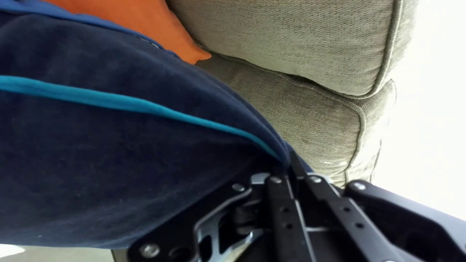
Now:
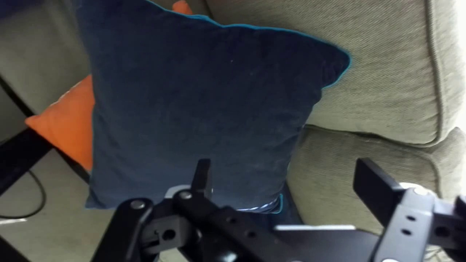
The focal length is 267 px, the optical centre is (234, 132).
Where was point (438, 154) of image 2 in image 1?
[368, 106]
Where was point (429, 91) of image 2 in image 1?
[380, 40]
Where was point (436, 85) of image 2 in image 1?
[389, 34]
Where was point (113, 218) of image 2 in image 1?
on the gripper
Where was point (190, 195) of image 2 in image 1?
on the gripper
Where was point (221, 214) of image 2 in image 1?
on the gripper
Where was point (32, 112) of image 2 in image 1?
out of view
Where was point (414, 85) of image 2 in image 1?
[367, 31]
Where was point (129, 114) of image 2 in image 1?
out of view
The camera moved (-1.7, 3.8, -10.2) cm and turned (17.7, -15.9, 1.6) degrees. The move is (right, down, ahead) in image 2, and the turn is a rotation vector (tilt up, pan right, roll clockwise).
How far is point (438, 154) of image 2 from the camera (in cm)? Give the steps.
Same point in image 1: (368, 106)
Lens distortion: small
Without the rotation = (368, 106) rotated by (-17.7, 15.9, -1.6) degrees = (483, 188)
Shift in x = 483 - 438 = 45 px
Pixels from centre = 483 - 234 = 249 px
Depth = (focal length * move right - pixels from centre * move ahead) / shift = (267 * (-1.7) - 249 * (-10.2)) / 45 = (-453.9 - (-2539.8)) / 45 = 2085.9 / 45 = 46.4 cm
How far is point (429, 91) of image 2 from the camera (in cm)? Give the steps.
Same point in image 1: (380, 40)
Lens distortion: small
Without the rotation = (380, 40) rotated by (-17.7, 15.9, -1.6) degrees = (480, 111)
Shift in x = 480 - 429 = 51 px
Pixels from centre = 480 - 234 = 246 px
Depth = (focal length * move right - pixels from centre * move ahead) / shift = (267 * (-1.7) - 246 * (-10.2)) / 51 = (-453.9 - (-2509.2)) / 51 = 2055.3 / 51 = 40.3 cm
